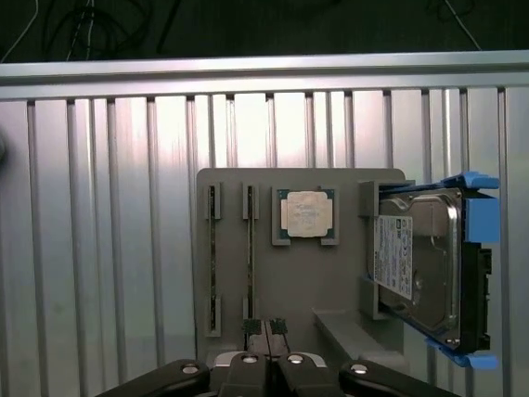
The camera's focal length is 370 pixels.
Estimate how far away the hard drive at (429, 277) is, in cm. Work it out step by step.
True size ≈ 10.0 cm
Endpoints: (429, 189), (429, 336)
Size in the image = 336 - 189 = 147 px
Distance = focal length * true size / size in the image = 370 * 10.0 / 147 = 25.2 cm
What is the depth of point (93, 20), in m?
1.172
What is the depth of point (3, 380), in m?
0.364
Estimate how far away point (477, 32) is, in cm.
119.9
